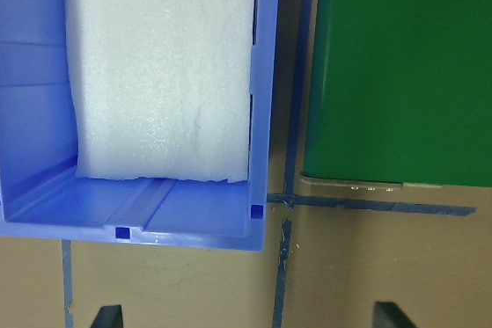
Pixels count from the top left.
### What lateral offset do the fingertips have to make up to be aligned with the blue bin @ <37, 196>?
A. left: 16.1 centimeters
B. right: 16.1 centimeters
A.

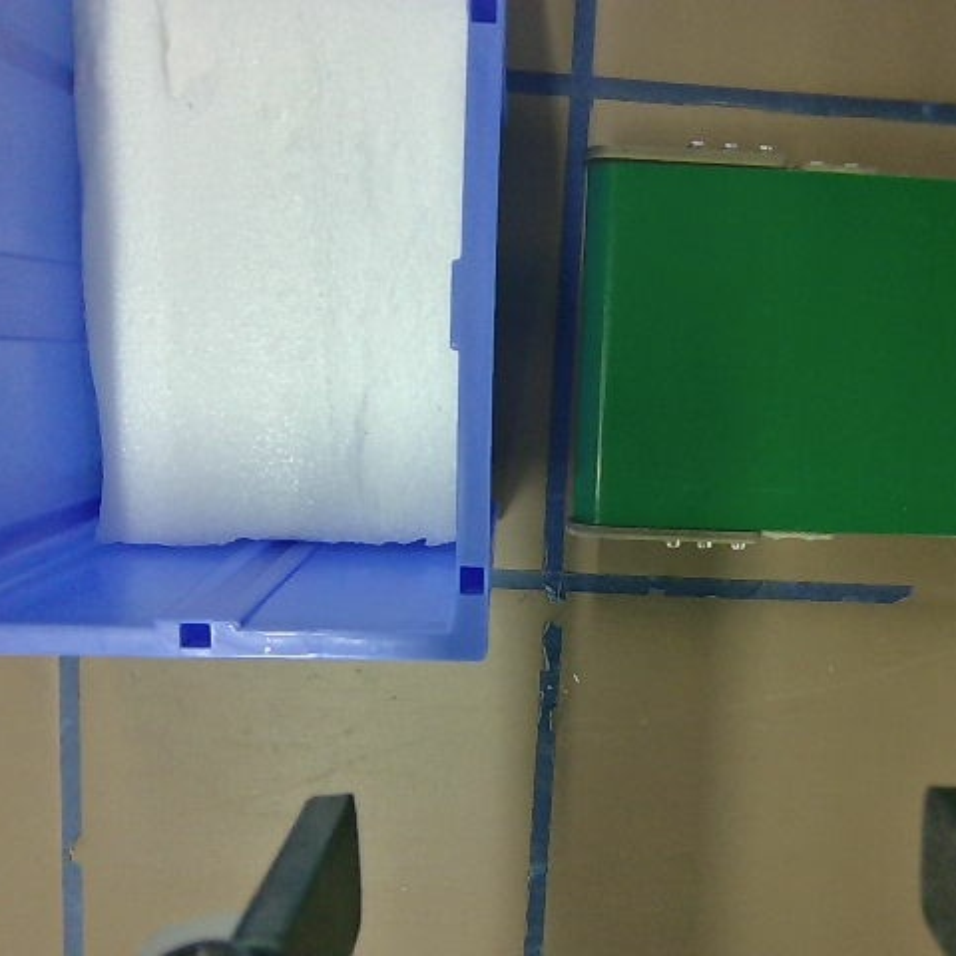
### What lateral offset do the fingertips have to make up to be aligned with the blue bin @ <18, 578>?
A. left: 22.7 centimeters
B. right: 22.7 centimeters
A.

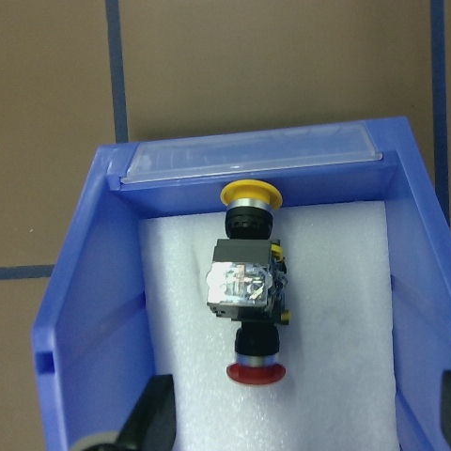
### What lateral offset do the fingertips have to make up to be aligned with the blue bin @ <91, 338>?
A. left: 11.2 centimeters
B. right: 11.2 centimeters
A.

